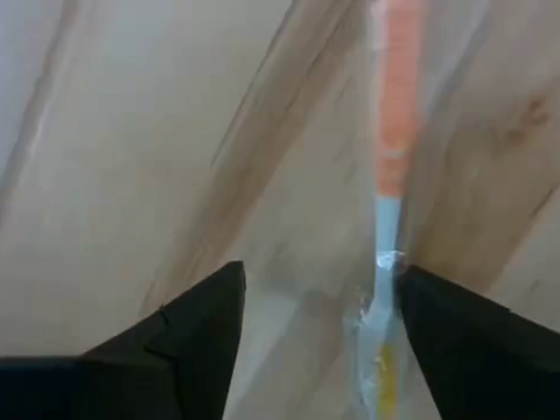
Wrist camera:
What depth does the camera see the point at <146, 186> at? 4.4 inches
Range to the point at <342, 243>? 4.2 inches
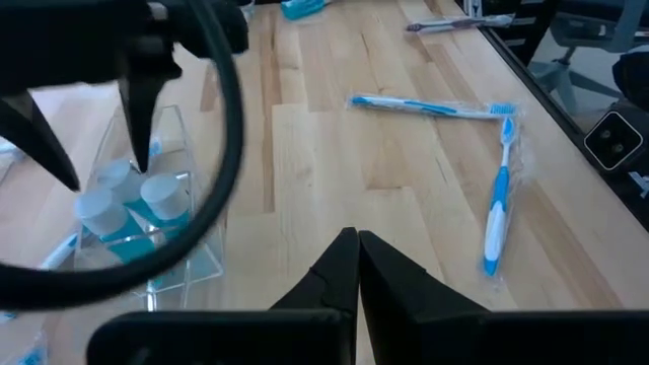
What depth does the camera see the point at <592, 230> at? 11.1 inches
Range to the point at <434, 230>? 11.2 inches
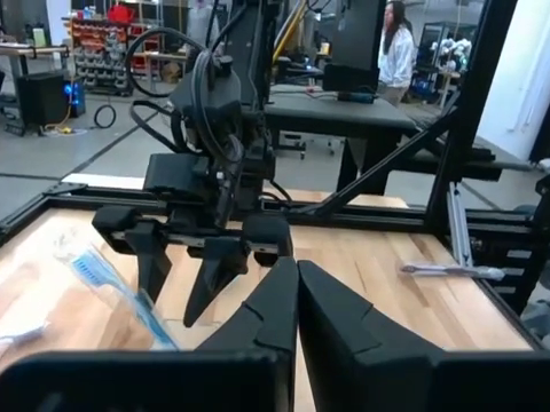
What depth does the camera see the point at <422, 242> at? 26.9 inches
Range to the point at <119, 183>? 30.6 inches
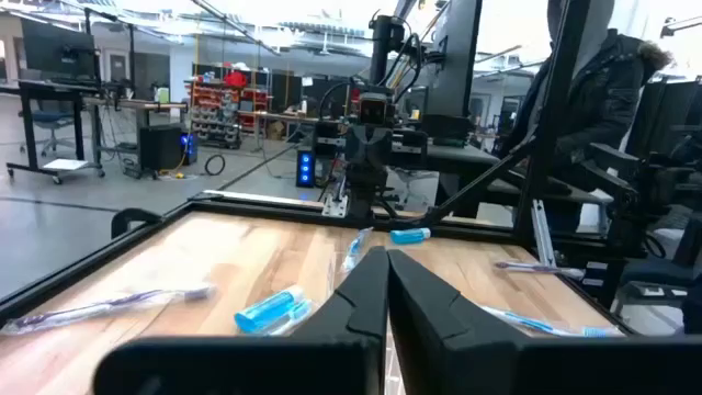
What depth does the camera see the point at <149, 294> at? 14.1 inches
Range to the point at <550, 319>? 16.2 inches
